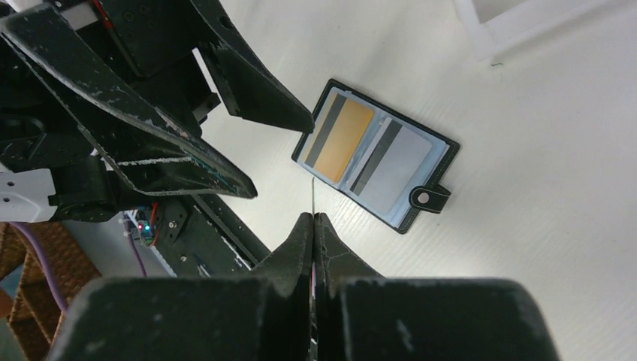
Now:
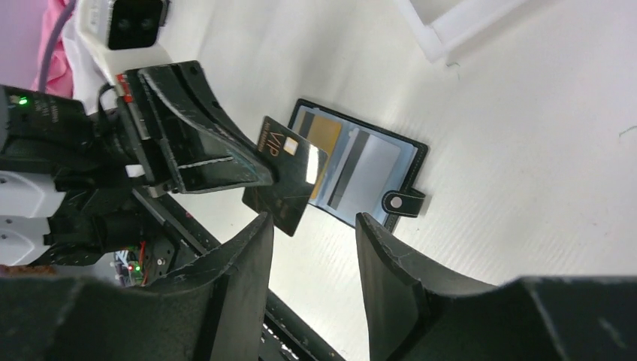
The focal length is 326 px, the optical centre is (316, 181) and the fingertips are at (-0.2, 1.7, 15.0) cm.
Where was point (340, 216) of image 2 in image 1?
[362, 202]
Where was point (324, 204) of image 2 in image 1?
[346, 188]
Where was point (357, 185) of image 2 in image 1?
[384, 175]
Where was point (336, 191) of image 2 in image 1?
[361, 178]
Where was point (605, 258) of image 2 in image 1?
[616, 272]
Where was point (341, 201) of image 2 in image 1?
[364, 189]
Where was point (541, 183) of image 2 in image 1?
[568, 195]
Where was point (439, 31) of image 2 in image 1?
[493, 31]
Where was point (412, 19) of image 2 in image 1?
[468, 16]
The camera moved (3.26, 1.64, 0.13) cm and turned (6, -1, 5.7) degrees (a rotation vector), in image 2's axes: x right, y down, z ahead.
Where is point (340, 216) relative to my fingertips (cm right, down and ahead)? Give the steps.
In image 1: (362, 202)
Lens distortion: small
Without the rotation = (362, 202) rotated by (-6, 1, -5.7) degrees = (372, 232)
Disparity in x = 372 − 340 = 32 px
Pixels from centre = 372 − 316 = 56 px
Depth = (focal length × move right − pixels from centre × move ahead) ÷ disparity = (326 × 3.26 − 56 × 0.13) ÷ 32 = (1062.76 − 7.28) ÷ 32 = 1055.48 ÷ 32 = 33.0 cm
Right of the camera = (x − centre x) × depth ÷ focal length = (340 − 316) × 33.0 ÷ 326 = 2.4 cm
Down from the camera = (y − centre y) × depth ÷ focal length = (216 − 181) × 33.0 ÷ 326 = 3.5 cm
From the fingertips = (right, down, depth) − fingertips = (2.4, 3.5, 33.0) − (-0.2, 1.7, 15.0) = (2.6, 1.8, 18.0) cm
Between the fingers? no
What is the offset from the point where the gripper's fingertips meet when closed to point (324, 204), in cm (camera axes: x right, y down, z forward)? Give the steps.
In image 1: (346, 188)
Lens distortion: small
Without the rotation = (346, 188) rotated by (-6, 1, -5.7) degrees = (354, 219)
Disparity in x = 354 − 324 = 30 px
Pixels from centre = 354 − 316 = 38 px
Depth = (focal length × move right − pixels from centre × move ahead) ÷ disparity = (326 × 3.26 − 38 × 0.13) ÷ 30 = (1062.76 − 4.94) ÷ 30 = 1057.82 ÷ 30 = 35.3 cm
Right of the camera = (x − centre x) × depth ÷ focal length = (324 − 316) × 35.3 ÷ 326 = 0.9 cm
Down from the camera = (y − centre y) × depth ÷ focal length = (204 − 181) × 35.3 ÷ 326 = 2.5 cm
From the fingertips = (right, down, depth) − fingertips = (0.9, 2.5, 35.3) − (-0.2, 1.7, 15.0) = (1.1, 0.8, 20.3) cm
Between the fingers? no
